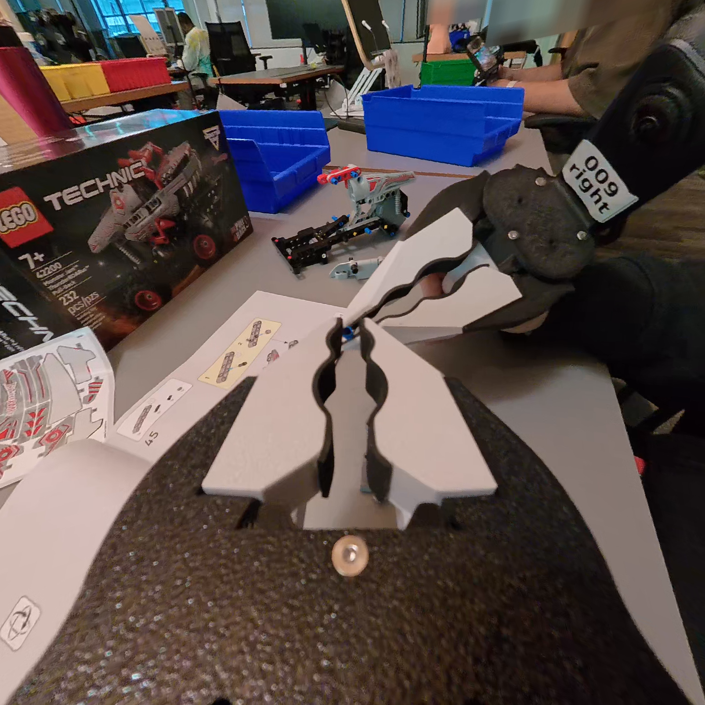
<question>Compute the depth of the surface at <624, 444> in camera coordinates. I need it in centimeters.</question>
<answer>Roughly 19.4 centimeters.</answer>
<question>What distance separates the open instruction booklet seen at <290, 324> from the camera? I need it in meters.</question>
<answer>Maybe 0.291 meters.</answer>
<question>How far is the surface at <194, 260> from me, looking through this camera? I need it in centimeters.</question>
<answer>About 34.6 centimeters from the camera.</answer>
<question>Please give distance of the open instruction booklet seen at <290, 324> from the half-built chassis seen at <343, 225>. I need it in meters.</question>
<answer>Looks like 0.160 meters.</answer>
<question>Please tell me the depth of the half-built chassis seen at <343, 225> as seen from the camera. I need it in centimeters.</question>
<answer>About 36.9 centimeters.</answer>
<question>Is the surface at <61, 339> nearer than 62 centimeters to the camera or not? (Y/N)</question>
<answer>Y</answer>
